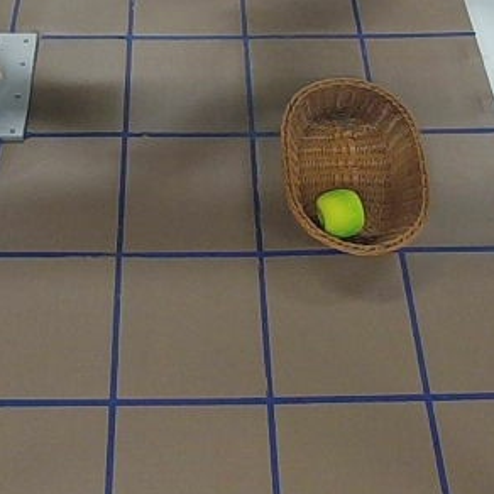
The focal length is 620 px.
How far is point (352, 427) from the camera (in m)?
0.928
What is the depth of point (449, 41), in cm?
129.2
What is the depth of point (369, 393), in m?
0.949
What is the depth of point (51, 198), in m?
1.118
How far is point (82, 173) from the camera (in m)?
1.144
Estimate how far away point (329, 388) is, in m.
0.952
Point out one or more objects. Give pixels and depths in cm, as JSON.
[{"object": "green apple", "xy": [340, 212], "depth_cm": 99.8}]
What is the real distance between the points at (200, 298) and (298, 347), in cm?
17.3
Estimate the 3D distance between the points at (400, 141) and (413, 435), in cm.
48.3
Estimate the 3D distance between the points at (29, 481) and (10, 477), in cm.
2.8
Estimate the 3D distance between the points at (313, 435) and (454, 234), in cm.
42.1
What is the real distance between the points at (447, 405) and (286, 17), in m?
0.797
